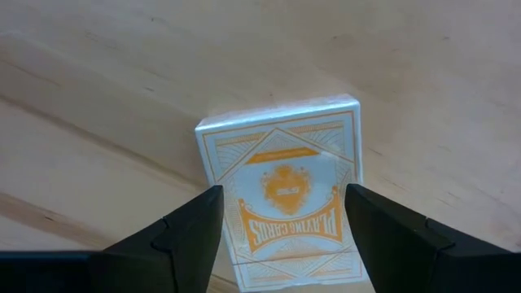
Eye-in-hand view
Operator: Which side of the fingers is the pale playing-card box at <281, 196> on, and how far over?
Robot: left: 0.2 cm
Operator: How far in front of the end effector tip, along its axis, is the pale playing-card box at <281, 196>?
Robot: 0.5 cm
